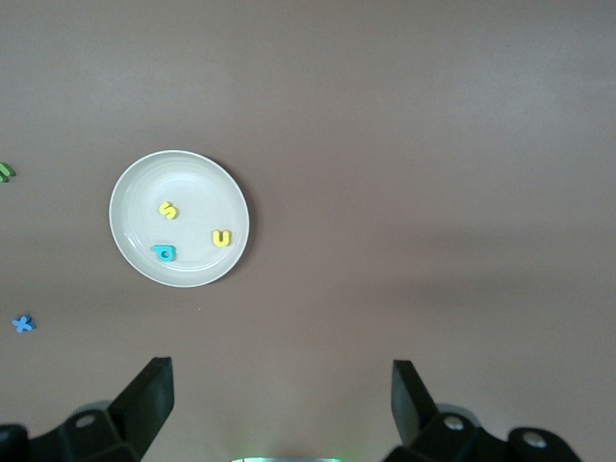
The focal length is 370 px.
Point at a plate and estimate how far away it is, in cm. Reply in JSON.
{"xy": [178, 211], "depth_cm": 54.3}
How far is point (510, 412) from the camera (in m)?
0.63
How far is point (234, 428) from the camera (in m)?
0.64
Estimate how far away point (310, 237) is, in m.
0.56
